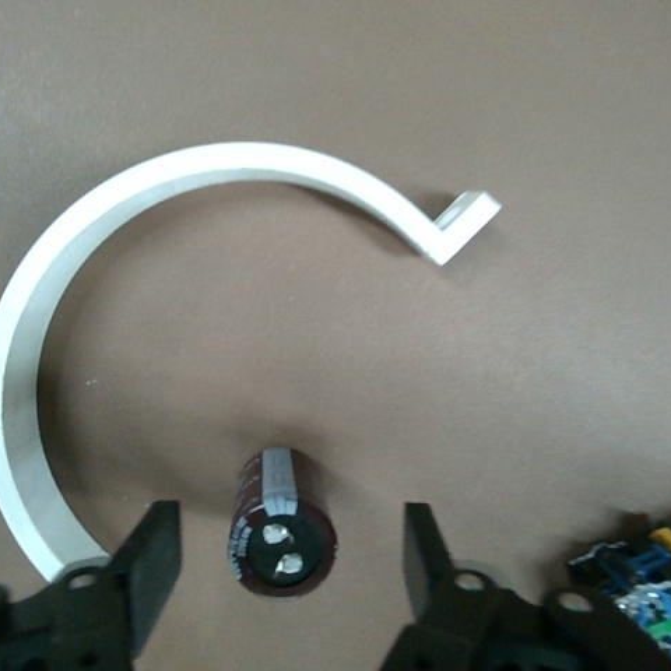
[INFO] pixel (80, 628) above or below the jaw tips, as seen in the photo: below
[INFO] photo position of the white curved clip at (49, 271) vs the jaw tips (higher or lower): higher
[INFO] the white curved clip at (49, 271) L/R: left
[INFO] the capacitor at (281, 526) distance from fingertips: 0.03m
